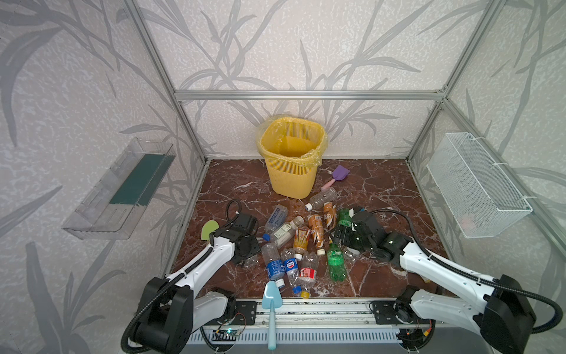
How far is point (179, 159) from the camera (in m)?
1.051
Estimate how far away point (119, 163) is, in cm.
69.3
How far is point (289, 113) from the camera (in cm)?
106.9
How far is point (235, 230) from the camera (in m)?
0.643
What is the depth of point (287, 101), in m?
1.022
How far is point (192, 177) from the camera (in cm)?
118.1
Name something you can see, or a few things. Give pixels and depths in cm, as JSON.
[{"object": "gold red tea bottle", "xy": [301, 244], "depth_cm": 86.2}, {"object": "brown coffee bottle", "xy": [316, 225], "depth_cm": 91.2}, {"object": "purple toy shovel", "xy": [340, 172], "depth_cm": 116.6}, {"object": "aluminium base rail", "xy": [246, 313], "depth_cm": 74.2}, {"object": "clear bottle white cap", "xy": [318, 201], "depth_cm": 98.8}, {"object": "yellow bin liner bag", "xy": [290, 138], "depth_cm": 105.5}]
